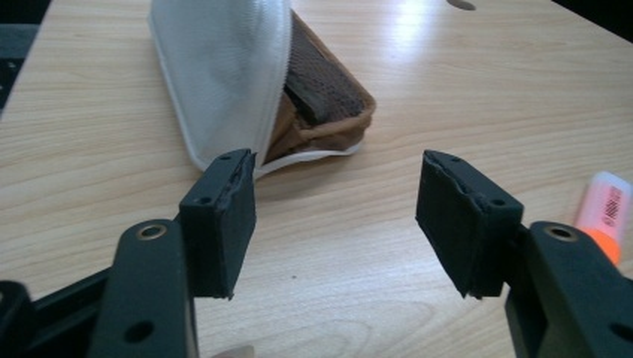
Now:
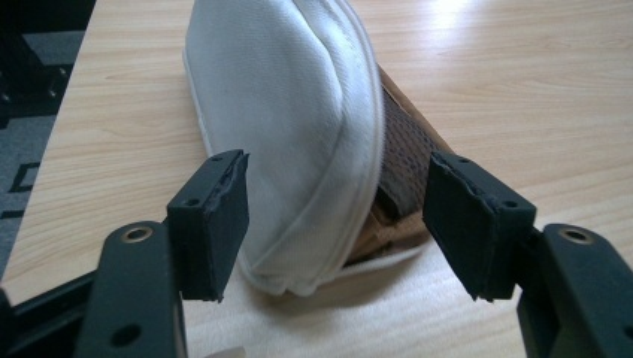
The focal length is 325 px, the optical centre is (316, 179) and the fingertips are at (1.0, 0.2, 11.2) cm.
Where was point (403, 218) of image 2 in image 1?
[321, 125]
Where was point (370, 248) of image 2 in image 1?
[293, 143]
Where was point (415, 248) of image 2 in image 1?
[335, 151]
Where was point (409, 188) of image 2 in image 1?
[323, 101]
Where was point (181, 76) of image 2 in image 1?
[145, 40]
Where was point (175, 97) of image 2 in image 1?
[140, 54]
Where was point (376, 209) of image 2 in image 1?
[297, 114]
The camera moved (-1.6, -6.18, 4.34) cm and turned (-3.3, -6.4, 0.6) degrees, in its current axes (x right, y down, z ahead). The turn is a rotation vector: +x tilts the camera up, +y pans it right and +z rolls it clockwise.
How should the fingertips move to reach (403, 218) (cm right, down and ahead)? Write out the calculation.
Same point in image 1: (321, 125)
Lens distortion: small
Without the rotation = (321, 125) rotated by (3.3, 6.4, -0.6) degrees = (357, 105)
Disparity in y = 105 - 218 = -113 px
Pixels from centre = 105 - 179 = -74 px
Depth = (focal length * move down - pixels from centre * move ahead) / disparity = (325 * (-6.18) - (-74) * 4.34) / (-113) = (-2008.5 - (-321.16)) / (-113) = -1687.34 / (-113) = 14.9 cm
Right of the camera = (x - centre x) * depth / focal length = (403 - 316) * 14.9 / 325 = 4.0 cm
Down from the camera = (y - centre y) * depth / focal length = (218 - 179) * 14.9 / 325 = 1.8 cm
Offset = (right, down, depth) - fingertips = (4.0, 1.8, 14.9) - (1.0, 0.2, 11.2) = (3.0, 1.6, 3.7) cm
Between the fingers? no
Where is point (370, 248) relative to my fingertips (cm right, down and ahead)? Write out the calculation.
Same point in image 1: (293, 143)
Lens distortion: small
Without the rotation = (293, 143) rotated by (3.3, 6.4, -0.6) degrees = (329, 124)
Disparity in y = 124 - 248 = -124 px
Pixels from centre = 124 - 179 = -55 px
Depth = (focal length * move down - pixels from centre * move ahead) / disparity = (325 * (-6.18) - (-55) * 4.34) / (-124) = (-2008.5 - (-238.7)) / (-124) = -1769.8 / (-124) = 14.3 cm
Right of the camera = (x - centre x) * depth / focal length = (370 - 316) * 14.3 / 325 = 2.4 cm
Down from the camera = (y - centre y) * depth / focal length = (248 - 179) * 14.3 / 325 = 3.0 cm
Offset = (right, down, depth) - fingertips = (2.4, 3.0, 14.3) - (1.0, 0.2, 11.2) = (1.4, 2.8, 3.1) cm
Between the fingers? no
